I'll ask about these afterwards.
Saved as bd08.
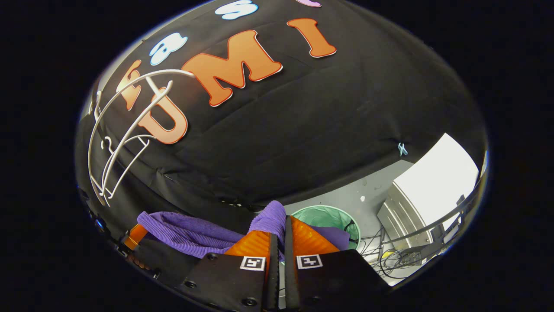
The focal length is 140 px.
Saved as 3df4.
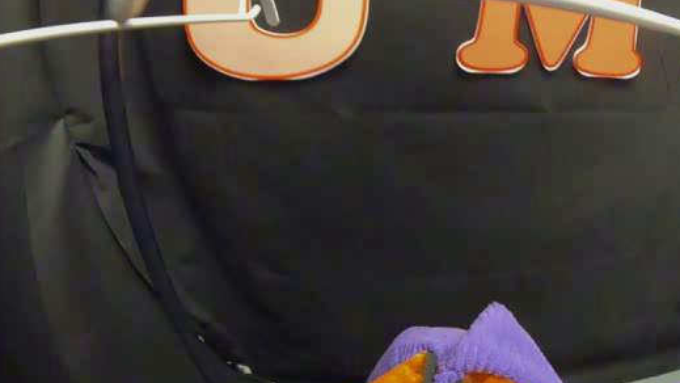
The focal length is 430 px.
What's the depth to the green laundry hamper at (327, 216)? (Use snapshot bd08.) 0.652 m
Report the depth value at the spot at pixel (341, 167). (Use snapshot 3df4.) 0.679 m
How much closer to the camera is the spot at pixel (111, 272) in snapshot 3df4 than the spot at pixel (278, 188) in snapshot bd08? 0.299 m
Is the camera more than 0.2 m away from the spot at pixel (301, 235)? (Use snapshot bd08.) no
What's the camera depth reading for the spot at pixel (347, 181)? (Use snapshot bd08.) 1.059 m
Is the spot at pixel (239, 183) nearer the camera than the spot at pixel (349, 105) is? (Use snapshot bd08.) no
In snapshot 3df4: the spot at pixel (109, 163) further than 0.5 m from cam yes
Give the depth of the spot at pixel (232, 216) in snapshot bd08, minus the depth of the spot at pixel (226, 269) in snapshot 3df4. 0.133 m
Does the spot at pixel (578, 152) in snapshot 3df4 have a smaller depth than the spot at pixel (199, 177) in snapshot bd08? yes
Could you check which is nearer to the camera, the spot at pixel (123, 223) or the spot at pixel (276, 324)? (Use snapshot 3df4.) the spot at pixel (123, 223)
